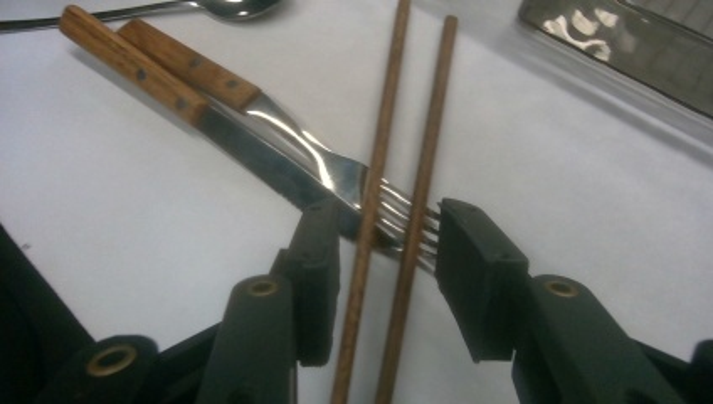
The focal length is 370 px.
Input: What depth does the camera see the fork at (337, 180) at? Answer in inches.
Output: 6.0 in
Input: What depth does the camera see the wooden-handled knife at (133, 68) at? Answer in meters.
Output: 0.171 m
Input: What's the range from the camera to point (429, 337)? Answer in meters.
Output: 0.130 m
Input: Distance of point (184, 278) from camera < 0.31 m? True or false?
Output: True
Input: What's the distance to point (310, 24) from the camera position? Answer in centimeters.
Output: 20.1 cm
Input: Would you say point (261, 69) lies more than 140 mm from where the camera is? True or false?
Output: True
